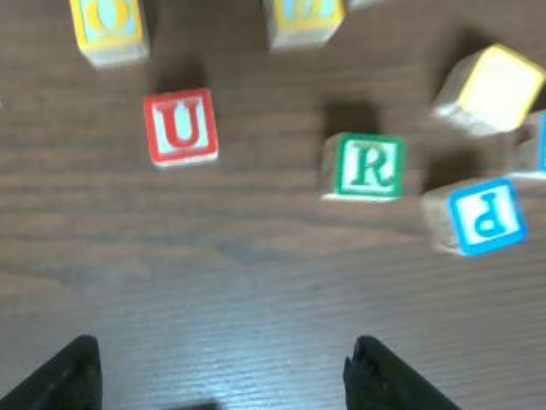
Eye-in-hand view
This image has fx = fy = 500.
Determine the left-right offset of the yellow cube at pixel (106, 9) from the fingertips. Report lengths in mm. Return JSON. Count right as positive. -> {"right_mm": -50}
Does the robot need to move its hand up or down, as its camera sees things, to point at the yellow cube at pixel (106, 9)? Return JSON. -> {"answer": "up"}
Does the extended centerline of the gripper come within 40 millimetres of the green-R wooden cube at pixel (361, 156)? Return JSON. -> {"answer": false}
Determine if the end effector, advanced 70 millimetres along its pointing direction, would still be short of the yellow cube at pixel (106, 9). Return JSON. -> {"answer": true}
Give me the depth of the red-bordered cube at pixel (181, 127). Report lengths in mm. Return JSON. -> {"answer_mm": 220}
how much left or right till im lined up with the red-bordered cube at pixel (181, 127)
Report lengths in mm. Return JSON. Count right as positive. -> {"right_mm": -17}
